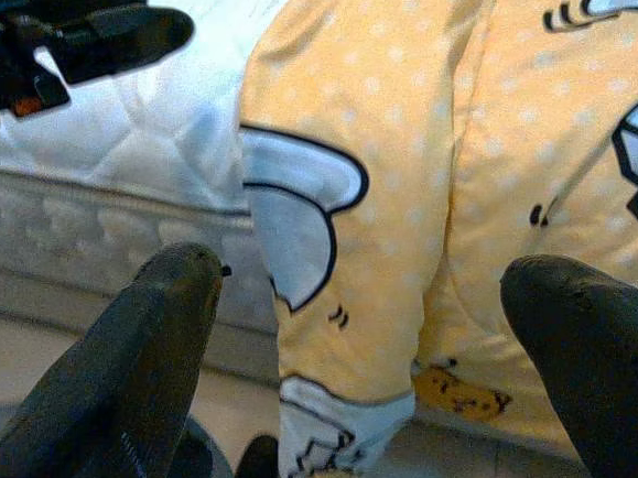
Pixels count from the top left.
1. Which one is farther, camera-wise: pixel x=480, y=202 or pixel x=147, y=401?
My answer is pixel x=480, y=202.
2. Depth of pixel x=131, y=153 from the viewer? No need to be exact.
Estimated at 38cm.
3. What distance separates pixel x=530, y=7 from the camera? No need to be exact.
About 30cm.
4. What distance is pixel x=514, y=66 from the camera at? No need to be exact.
About 28cm from the camera.
